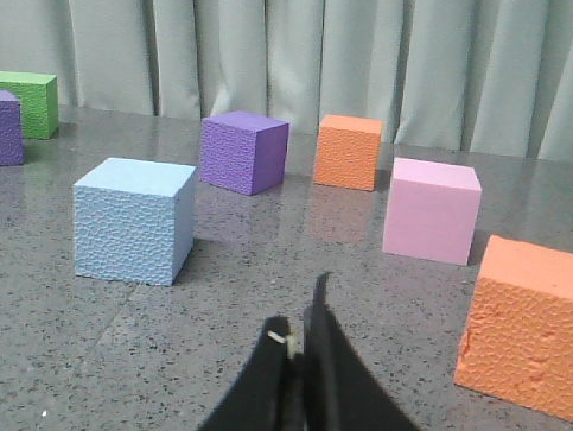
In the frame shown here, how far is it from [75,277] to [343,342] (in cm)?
29.8

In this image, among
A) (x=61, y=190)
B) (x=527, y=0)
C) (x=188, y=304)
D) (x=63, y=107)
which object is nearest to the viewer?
(x=188, y=304)

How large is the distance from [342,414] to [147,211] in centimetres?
28.3

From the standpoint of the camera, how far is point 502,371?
28.3 centimetres

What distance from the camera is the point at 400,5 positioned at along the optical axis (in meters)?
0.708

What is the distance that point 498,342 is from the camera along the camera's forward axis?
0.919ft

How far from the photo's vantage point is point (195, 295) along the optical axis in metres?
0.355

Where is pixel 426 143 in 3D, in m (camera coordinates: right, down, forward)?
(0.187, -0.096, 0.775)

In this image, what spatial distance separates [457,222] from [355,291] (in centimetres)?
9.9

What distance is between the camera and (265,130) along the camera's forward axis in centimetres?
51.9

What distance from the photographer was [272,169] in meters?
0.549

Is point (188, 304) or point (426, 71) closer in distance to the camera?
point (188, 304)

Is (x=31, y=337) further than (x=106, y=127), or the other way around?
(x=106, y=127)

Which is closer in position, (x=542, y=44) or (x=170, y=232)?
(x=170, y=232)

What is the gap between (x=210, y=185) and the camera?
0.544 metres

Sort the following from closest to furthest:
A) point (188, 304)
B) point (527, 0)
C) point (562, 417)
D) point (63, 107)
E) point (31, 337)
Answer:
point (562, 417) < point (31, 337) < point (188, 304) < point (527, 0) < point (63, 107)

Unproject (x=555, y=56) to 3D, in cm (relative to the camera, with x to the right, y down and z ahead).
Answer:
(33.6, -19.8, 72.7)

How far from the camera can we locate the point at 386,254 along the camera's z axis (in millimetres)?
434

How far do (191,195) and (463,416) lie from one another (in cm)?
21.5

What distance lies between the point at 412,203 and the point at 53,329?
0.817 feet

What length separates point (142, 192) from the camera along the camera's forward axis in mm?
342

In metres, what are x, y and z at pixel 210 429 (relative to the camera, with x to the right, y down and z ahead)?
(-0.010, 0.027, 0.077)

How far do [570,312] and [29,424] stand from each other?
0.236m
